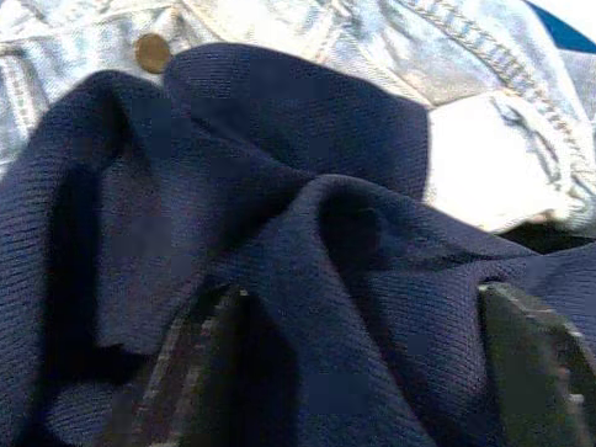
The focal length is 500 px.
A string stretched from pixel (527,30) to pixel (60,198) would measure 0.144 meters.
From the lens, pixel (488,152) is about 0.148 meters away.
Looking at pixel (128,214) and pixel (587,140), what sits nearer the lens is pixel (128,214).
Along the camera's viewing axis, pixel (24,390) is 0.081 meters out.
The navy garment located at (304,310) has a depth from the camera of 0.093 meters.
